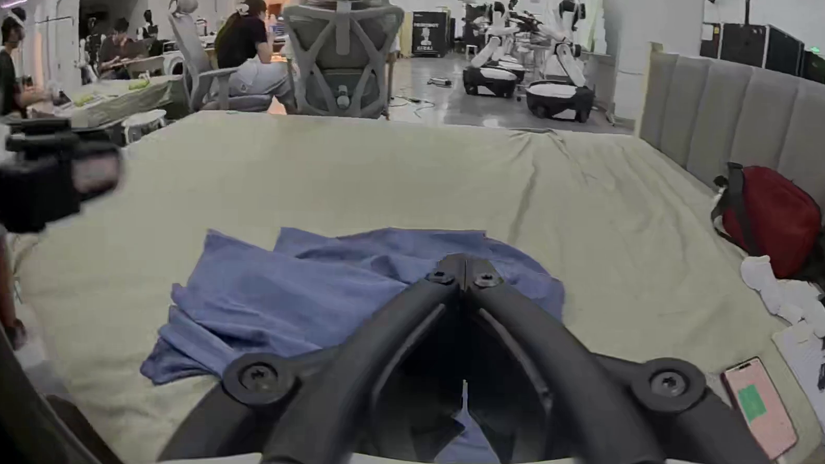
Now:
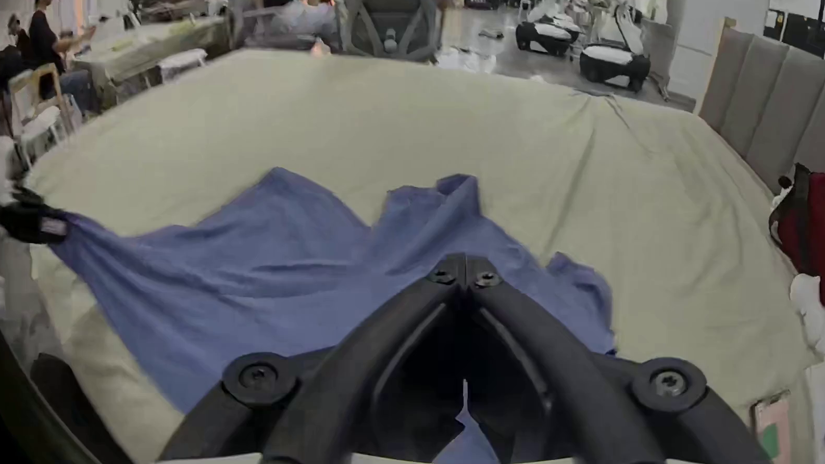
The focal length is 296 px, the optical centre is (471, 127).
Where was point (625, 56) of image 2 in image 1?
[569, 90]
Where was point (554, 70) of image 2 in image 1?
[503, 111]
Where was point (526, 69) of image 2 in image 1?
[475, 113]
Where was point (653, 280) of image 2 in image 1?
[600, 284]
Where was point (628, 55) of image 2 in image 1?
[572, 88]
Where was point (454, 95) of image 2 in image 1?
[407, 145]
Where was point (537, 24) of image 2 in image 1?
[483, 68]
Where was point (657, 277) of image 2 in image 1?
[603, 281]
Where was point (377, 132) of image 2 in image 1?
[339, 184]
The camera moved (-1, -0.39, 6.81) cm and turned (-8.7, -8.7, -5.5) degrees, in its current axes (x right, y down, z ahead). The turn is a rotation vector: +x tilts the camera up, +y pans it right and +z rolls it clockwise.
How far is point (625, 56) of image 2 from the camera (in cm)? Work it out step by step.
Match in image 1: (569, 90)
Lens distortion: too large to triangulate
Depth by eye ≈ 254.6 cm
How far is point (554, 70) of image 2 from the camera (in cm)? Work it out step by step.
Match in image 1: (503, 111)
Lens distortion: small
With the camera's turn undone = (503, 111) rotated by (8.7, 8.7, 5.5) degrees = (554, 70)
Parallax in x = 554 − 554 = 0 px, too small to triangulate
Depth by eye ≈ 297.9 cm
